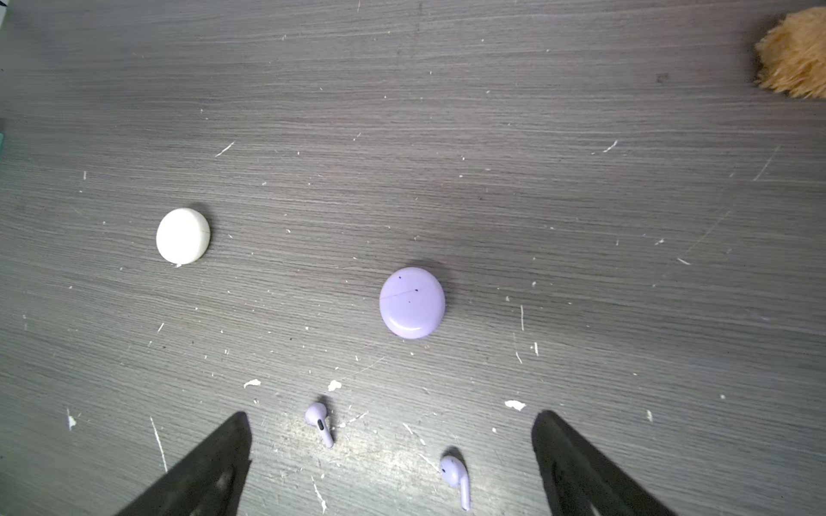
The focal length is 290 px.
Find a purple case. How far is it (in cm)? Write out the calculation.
Position in the image: (412, 302)
Opposite edges: (379, 306), (445, 300)
Size in pixels = √((445 − 379)² + (306 − 300)²) = 66 px
True size ≈ 4.8 cm
Distance from the camera = focal length × true size / size in pixels = 290 × 4.8 / 66 = 21.1 cm
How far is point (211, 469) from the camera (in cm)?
7.3
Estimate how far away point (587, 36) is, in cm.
23.0
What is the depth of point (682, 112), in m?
0.207
